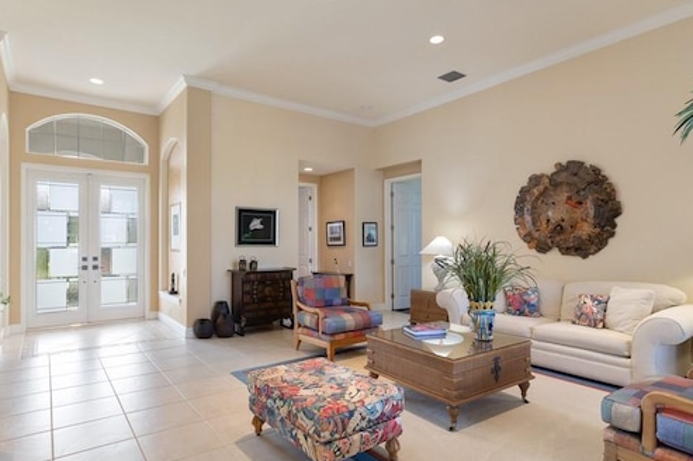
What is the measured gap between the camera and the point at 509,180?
5626mm

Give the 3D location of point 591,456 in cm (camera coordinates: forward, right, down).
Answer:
(256, 152, 141)

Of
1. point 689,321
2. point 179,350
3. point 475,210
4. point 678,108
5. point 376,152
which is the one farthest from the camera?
point 376,152

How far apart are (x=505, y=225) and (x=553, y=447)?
3428 mm

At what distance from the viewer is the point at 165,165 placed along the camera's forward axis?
6.92 metres

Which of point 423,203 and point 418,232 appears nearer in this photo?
point 423,203

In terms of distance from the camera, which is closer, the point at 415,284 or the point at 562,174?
the point at 562,174

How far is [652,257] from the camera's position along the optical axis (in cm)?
432

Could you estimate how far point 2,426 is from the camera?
9.43 ft

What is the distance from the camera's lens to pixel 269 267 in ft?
20.9

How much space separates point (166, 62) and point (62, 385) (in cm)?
386

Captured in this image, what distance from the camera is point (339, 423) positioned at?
2185mm

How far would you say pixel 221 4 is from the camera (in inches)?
155

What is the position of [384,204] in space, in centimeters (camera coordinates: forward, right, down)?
(794, 72, -49)

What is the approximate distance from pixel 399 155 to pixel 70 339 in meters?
5.77

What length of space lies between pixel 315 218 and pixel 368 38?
440 cm

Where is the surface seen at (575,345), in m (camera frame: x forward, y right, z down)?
(4.00, 2.21, 1.11)

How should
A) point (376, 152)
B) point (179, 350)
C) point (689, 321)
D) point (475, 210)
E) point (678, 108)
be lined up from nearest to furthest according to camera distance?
point (689, 321)
point (678, 108)
point (179, 350)
point (475, 210)
point (376, 152)

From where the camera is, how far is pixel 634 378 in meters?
3.56

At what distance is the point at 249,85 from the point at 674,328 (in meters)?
5.60

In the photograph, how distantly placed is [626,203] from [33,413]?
5920mm

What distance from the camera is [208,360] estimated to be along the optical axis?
180 inches

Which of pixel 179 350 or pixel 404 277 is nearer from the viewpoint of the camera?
pixel 179 350
